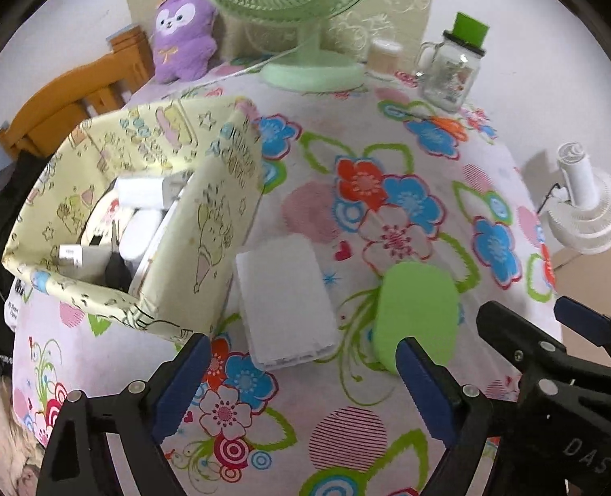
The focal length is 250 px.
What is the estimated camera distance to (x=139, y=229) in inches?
6.96

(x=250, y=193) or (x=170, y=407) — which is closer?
(x=170, y=407)

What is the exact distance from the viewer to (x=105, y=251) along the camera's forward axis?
161mm

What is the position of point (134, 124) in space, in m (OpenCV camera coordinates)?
(-0.146, -0.110, 0.157)

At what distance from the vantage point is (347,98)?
310 millimetres

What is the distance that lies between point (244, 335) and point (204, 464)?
0.369ft

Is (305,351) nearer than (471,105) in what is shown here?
Yes

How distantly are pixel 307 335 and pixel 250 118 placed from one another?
0.145m

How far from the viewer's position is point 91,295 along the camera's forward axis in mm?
80

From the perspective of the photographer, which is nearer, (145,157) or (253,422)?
(253,422)

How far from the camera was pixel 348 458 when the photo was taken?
12.9cm

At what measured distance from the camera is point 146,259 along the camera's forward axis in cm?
15.8

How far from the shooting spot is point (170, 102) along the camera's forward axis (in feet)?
0.474

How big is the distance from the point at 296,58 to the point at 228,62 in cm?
16.3

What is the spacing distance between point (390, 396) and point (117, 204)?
302mm

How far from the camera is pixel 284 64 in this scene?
0.322 m

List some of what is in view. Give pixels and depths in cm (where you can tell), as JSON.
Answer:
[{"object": "flat green rounded case", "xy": [417, 313], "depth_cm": 17.4}, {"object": "white translucent plastic box", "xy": [286, 305], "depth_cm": 15.1}, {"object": "yellow printed fabric bin", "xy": [138, 212], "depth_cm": 18.7}, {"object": "wooden chair", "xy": [77, 99]}]

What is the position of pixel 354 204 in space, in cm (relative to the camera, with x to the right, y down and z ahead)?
(4.4, -4.0, 22.3)
